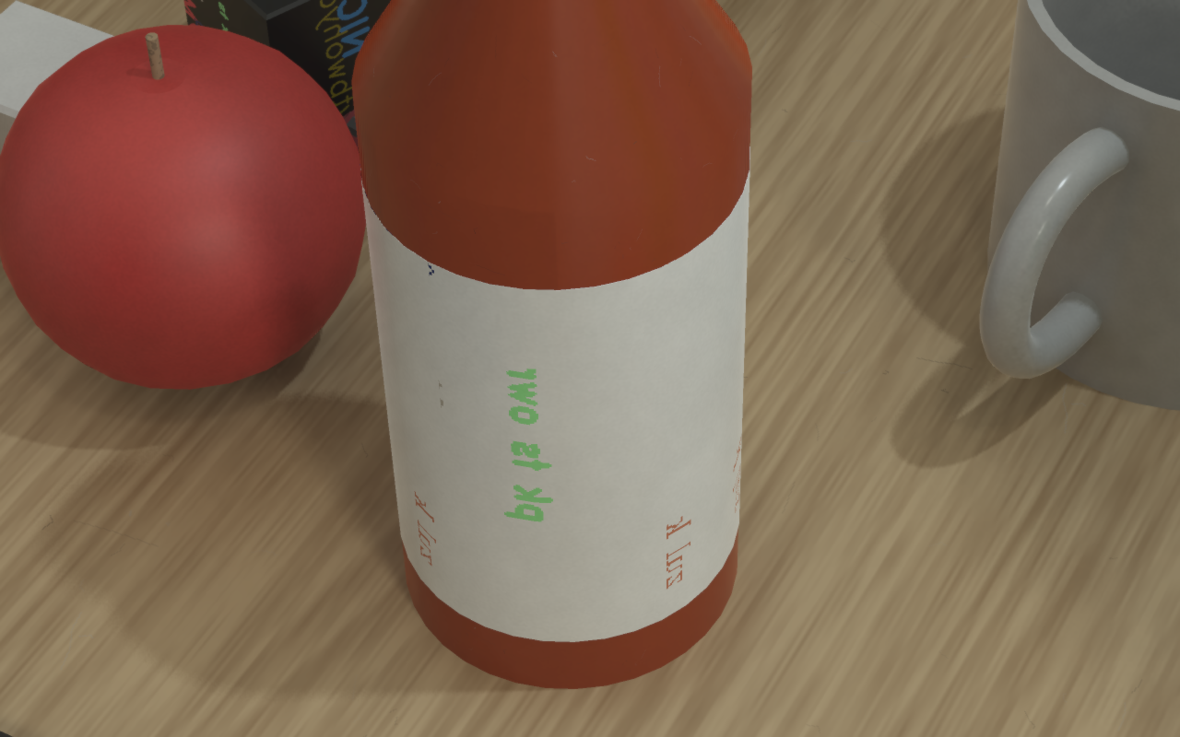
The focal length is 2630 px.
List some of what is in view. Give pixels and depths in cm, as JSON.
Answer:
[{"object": "mug", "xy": [1120, 190], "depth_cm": 53.0}]

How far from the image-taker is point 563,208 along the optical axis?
425 millimetres

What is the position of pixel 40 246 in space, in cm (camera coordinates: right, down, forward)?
(-11.1, -2.5, 53.3)

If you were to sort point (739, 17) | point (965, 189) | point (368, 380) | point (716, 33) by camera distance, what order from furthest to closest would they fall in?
point (739, 17)
point (965, 189)
point (368, 380)
point (716, 33)

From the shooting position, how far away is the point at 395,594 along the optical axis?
0.534 m

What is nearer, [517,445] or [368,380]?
[517,445]

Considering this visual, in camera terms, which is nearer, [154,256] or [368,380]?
[154,256]

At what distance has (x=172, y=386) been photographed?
0.555 metres

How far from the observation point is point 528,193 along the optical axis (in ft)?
1.393

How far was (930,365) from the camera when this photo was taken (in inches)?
22.68

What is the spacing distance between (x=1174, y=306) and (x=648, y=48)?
0.553ft

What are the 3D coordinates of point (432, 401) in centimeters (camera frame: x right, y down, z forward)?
(-2.8, 0.6, 47.0)

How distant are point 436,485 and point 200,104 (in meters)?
0.101

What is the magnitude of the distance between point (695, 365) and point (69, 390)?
17.3 centimetres

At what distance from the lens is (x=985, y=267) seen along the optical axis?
59.7 centimetres

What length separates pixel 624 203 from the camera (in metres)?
0.427

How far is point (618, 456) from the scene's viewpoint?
0.470 metres

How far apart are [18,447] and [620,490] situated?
0.155 metres
